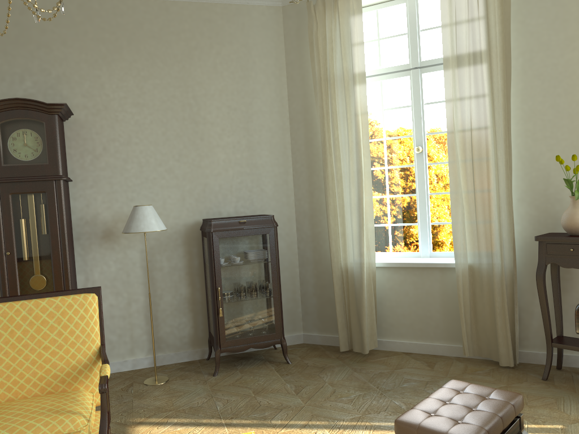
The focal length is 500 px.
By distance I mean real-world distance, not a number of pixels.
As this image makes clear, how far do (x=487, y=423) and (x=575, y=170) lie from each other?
239 cm

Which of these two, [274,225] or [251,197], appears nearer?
[274,225]

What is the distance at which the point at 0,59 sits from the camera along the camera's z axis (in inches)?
173

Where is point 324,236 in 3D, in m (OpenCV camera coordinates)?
(0.35, 0.20, 5.09)

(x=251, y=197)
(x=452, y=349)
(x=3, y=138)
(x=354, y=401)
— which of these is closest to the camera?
(x=354, y=401)

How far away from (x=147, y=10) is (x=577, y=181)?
4011mm

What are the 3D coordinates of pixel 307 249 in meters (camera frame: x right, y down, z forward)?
(0.19, 0.34, 5.18)

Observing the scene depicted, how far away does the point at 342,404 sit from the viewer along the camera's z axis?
3.68m

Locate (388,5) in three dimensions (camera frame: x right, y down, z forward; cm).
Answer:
(97, -208, 493)

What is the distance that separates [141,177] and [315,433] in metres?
2.82

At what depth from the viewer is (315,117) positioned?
504 centimetres

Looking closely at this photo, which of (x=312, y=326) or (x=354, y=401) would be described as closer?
(x=354, y=401)

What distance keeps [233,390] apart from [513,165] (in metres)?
2.99

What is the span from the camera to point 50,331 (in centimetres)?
279

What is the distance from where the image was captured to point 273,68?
5.12 meters

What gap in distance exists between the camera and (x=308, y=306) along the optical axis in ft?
17.1

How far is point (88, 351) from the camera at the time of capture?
285cm

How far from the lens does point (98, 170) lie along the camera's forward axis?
4643 mm

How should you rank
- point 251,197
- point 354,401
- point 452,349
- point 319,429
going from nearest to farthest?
point 319,429, point 354,401, point 452,349, point 251,197

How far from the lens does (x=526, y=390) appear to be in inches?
146

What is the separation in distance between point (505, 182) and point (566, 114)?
70cm

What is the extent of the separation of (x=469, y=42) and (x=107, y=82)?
3.23 metres
